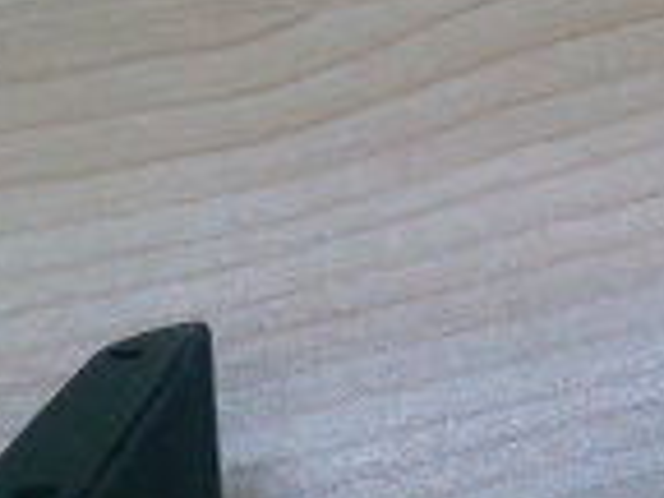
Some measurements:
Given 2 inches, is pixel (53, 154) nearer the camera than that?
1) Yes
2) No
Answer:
2) No
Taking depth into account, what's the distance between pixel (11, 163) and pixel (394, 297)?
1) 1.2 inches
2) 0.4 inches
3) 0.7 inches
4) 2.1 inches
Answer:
4) 2.1 inches
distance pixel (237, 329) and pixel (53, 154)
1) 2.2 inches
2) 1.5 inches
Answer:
2) 1.5 inches
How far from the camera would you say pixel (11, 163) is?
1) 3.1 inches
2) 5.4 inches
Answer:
2) 5.4 inches
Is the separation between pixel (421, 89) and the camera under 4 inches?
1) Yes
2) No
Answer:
2) No
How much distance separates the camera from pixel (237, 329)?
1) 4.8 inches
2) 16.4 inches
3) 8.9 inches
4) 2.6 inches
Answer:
1) 4.8 inches
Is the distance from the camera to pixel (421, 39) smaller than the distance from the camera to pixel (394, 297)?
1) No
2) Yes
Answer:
1) No
